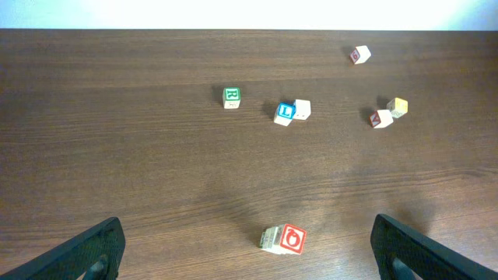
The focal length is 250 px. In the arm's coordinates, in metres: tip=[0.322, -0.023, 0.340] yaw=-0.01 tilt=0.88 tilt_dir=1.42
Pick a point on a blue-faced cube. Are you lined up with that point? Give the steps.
Blue-faced cube: at (285, 110)
Spot straight below the gripper: (213, 245)
Error right in the picture: about 0.126 m
Error up in the picture: about 0.248 m
Picture right, in the arm's axes = (cos(yaw), sin(yaw)) = (cos(-0.01), sin(-0.01)) = (1.000, -0.010)
Picture up, in the arm's axes = (-sin(yaw), cos(yaw)) = (0.010, 1.000)
Move = error right * picture right + error up * picture up = 0.126 * (1.000, -0.010) + 0.248 * (0.010, 1.000) = (0.128, 0.247) m
Target = tip + move = (0.322, -0.023) + (0.128, 0.247) = (0.450, 0.224) m
Length of the move = sqrt(0.128^2 + 0.247^2) = 0.278 m
Lined up (within 0.02 m)? 0.278 >= 0.02, so no
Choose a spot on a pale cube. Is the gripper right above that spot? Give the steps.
Pale cube: at (301, 104)
Spot straight below the gripper: (213, 245)
Error right in the picture: about 0.159 m
Error up in the picture: about 0.265 m
Picture right, in the arm's axes = (cos(yaw), sin(yaw)) = (cos(-0.01), sin(-0.01)) = (1.000, -0.010)
Picture up, in the arm's axes = (-sin(yaw), cos(yaw)) = (0.010, 1.000)
Move = error right * picture right + error up * picture up = 0.159 * (1.000, -0.010) + 0.265 * (0.010, 1.000) = (0.162, 0.263) m
Target = tip + move = (0.322, -0.023) + (0.162, 0.263) = (0.484, 0.240) m
Length of the move = sqrt(0.162^2 + 0.263^2) = 0.309 m
Lined up (within 0.02 m)? 0.309 >= 0.02, so no
